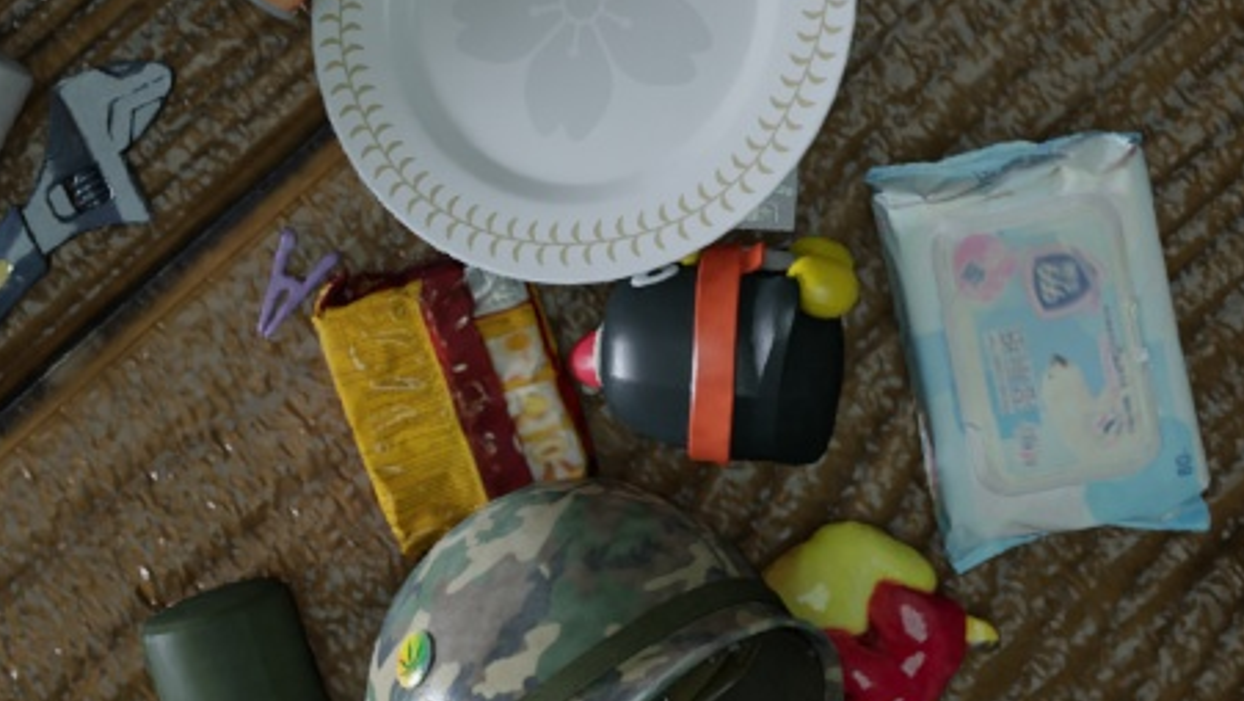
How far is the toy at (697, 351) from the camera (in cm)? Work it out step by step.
Edge pixels: (569, 354), (844, 354)
True size ~ 11.7 cm
Size in the image = 844 - 569 = 275 px
Focal length ~ 2530 px
Distance from the camera = focal length * true size / size in the image = 2530 * 11.7 / 275 = 107.6 cm
